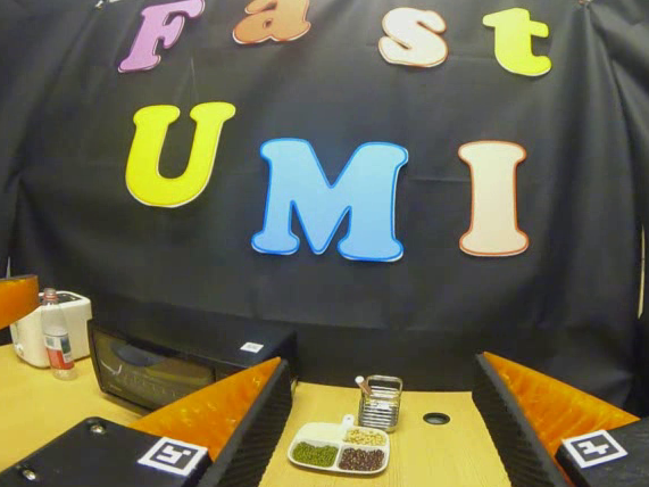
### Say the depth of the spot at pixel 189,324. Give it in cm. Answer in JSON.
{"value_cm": 63.8}

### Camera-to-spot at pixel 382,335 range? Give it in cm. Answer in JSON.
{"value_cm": 73.0}

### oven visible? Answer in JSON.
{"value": true}

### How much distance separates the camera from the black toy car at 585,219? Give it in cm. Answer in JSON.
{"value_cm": null}

